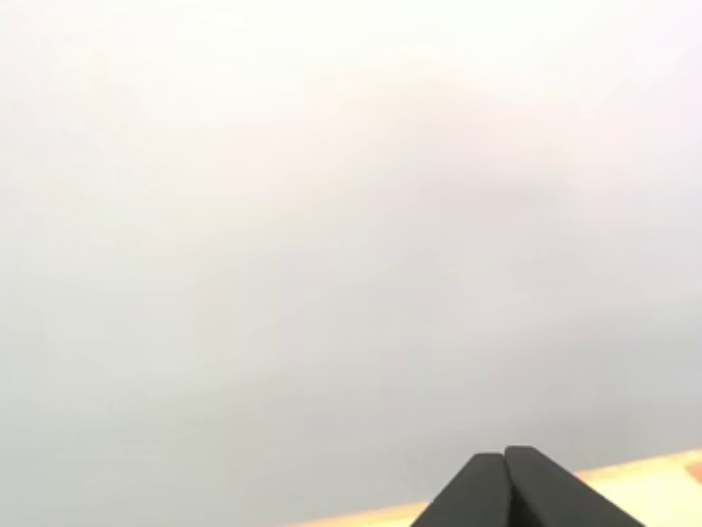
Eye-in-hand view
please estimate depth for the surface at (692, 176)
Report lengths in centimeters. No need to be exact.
103 cm.

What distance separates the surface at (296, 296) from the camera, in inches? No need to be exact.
40 in.

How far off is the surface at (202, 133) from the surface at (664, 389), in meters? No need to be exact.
0.71 m.

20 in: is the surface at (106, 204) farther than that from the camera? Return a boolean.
True

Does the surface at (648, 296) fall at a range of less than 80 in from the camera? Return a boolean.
True

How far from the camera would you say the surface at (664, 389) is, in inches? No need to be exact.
43 in.

